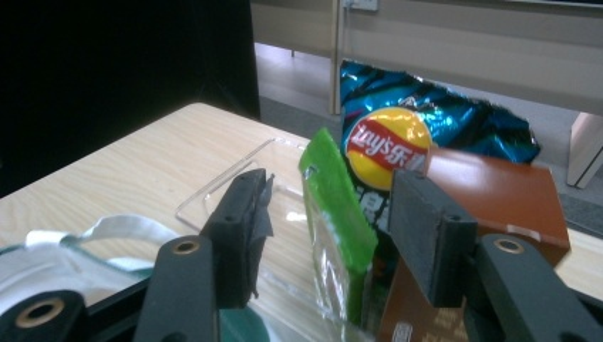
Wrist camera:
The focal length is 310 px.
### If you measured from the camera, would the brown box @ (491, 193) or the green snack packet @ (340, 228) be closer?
Closer: the brown box

